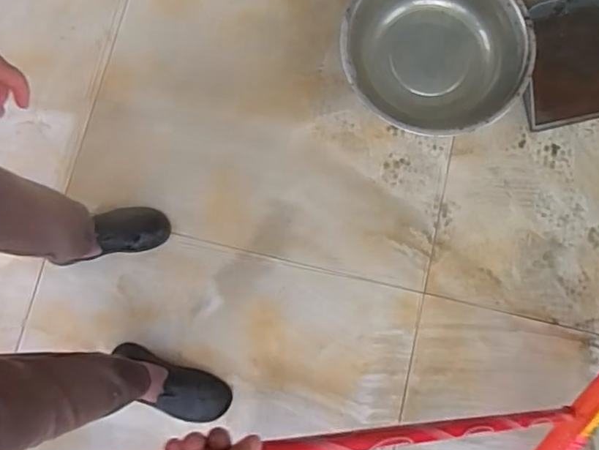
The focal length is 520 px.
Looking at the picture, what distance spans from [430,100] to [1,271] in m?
0.927

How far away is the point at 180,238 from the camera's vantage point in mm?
1094

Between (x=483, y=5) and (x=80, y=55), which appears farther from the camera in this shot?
(x=80, y=55)

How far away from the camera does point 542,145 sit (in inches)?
42.16

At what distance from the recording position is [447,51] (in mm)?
1045

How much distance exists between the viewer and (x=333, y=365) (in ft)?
3.480

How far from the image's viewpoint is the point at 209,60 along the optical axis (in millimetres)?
1104

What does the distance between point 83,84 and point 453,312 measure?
914 millimetres

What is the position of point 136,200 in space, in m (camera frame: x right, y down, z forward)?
(-0.335, -0.055, 1.095)

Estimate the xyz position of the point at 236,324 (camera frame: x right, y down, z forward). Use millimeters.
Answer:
(-125, 194, 1098)

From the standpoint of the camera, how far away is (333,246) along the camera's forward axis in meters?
1.079

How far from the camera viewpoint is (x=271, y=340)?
108.6 centimetres

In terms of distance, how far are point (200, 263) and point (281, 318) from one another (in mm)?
198

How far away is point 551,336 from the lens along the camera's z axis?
3.446ft

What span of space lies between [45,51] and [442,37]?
0.870 metres

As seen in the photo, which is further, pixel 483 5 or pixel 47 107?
pixel 47 107

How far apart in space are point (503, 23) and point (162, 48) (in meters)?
0.721

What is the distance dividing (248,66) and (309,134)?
0.199 metres

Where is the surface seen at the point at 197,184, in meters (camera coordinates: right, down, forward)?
(-0.213, -0.089, 1.108)

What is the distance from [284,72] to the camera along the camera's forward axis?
3.610 ft
